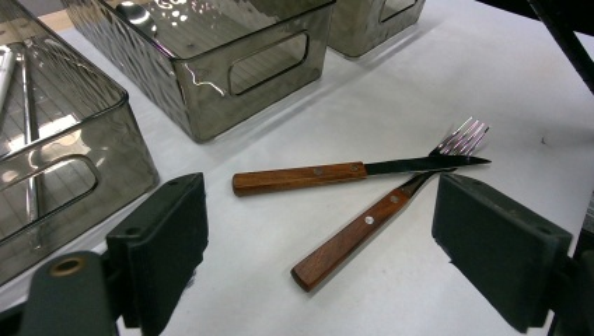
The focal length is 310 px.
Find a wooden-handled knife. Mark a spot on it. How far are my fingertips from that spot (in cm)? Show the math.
Where the fingertips would meet: at (322, 188), depth ≈ 11.4 cm
Wooden-handled knife: at (301, 177), depth ≈ 21.9 cm
Ahead = object depth - fingertip depth = 21.9 - 11.4 = 10.5 cm
Right of the fingertips ≈ -0.6 cm
Down from the fingertips ≈ -0.1 cm
Total distance = √(ahead² + right² + down²) = √(10.5² + (-0.6)² + (-0.1)²) = 10.5 cm
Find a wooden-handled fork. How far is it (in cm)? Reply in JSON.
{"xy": [355, 234], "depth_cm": 19.3}
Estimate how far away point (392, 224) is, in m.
0.211
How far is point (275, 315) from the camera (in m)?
0.169
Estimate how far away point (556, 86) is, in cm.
33.4
